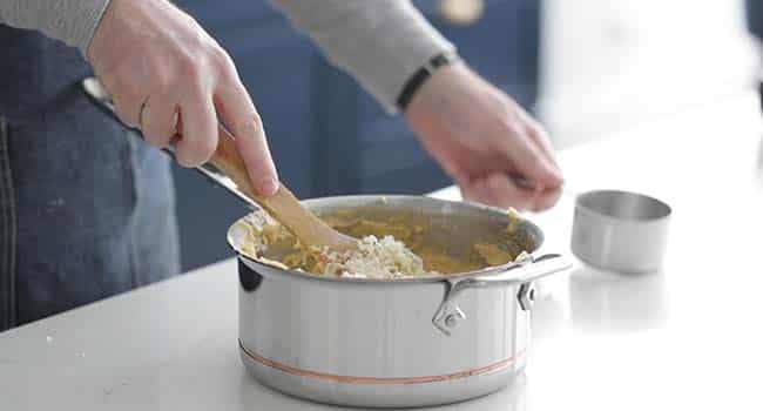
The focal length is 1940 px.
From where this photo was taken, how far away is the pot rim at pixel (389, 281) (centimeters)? 125.2 centimeters
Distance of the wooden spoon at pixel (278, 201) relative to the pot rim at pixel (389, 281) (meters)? 0.156 meters
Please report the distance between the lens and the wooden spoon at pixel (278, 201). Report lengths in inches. 54.2 inches
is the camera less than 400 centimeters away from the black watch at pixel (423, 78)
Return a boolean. true
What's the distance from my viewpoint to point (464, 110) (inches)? 66.6 inches
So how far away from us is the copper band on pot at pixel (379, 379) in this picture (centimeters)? 128.0 centimeters
